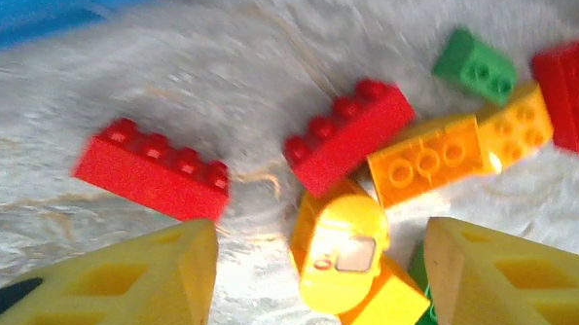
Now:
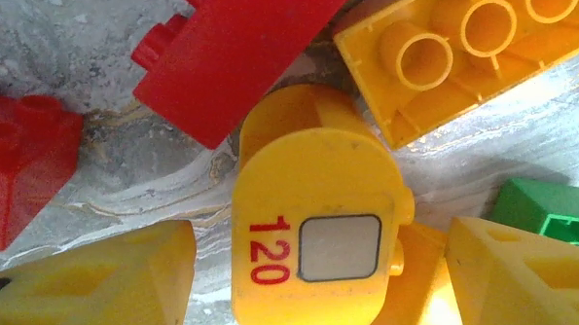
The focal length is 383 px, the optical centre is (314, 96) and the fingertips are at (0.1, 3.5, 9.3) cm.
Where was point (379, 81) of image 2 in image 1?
[381, 178]
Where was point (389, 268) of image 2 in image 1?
[374, 270]
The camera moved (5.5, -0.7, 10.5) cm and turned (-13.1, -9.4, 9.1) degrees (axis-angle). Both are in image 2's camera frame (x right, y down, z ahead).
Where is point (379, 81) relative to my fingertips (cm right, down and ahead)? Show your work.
Same point in image 1: (381, 178)
Lens distortion: small
Without the rotation = (381, 178) rotated by (13.1, 9.4, -9.1) degrees = (452, 74)
Disparity in x = 452 - 379 = 73 px
Pixels from centre = 452 - 314 = 138 px
Depth = (focal length × move right - pixels from centre × move ahead) / disparity = (383 × 5.5 - 138 × 10.5) / 73 = (2106.5 - 1449) / 73 = 657.5 / 73 = 9.0 cm
Right of the camera = (x - centre x) × depth / focal length = (379 - 314) × 9.0 / 383 = 1.5 cm
Down from the camera = (y - centre y) × depth / focal length = (81 - 96) × 9.0 / 383 = -0.4 cm
Offset = (right, down, depth) - fingertips = (1.5, -0.4, 9.0) - (0.1, 3.5, 9.3) = (1.4, -3.9, -0.3) cm
Would closing now pinch that exact spot? no
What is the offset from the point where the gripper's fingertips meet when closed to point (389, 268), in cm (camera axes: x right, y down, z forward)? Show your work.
Same point in image 1: (374, 270)
Lens distortion: small
Without the rotation = (374, 270) rotated by (13.1, 9.4, -9.1) degrees = (454, 162)
Disparity in y = 162 - 268 = -106 px
Pixels from centre = 162 - 96 = 66 px
Depth = (focal length × move down - pixels from centre × move ahead) / disparity = (383 × (-0.7) - 66 × 10.5) / (-106) = (-268.1 - 693) / (-106) = -961.1 / (-106) = 9.1 cm
Right of the camera = (x - centre x) × depth / focal length = (389 - 314) × 9.1 / 383 = 1.8 cm
Down from the camera = (y - centre y) × depth / focal length = (268 - 96) × 9.1 / 383 = 4.1 cm
Offset = (right, down, depth) - fingertips = (1.8, 4.1, 9.1) - (0.1, 3.5, 9.3) = (1.7, 0.6, -0.2) cm
Would closing now pinch that exact spot? yes
